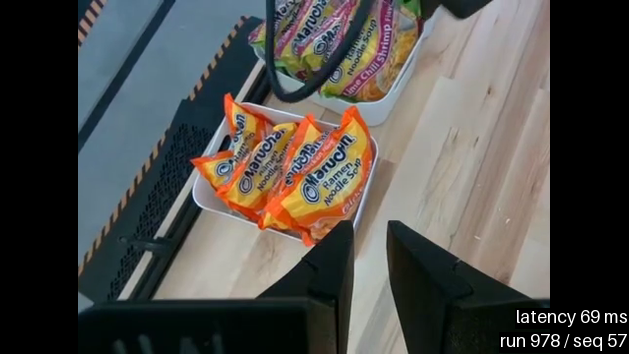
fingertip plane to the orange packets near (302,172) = 8 inches
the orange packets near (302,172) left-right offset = left: 2 inches
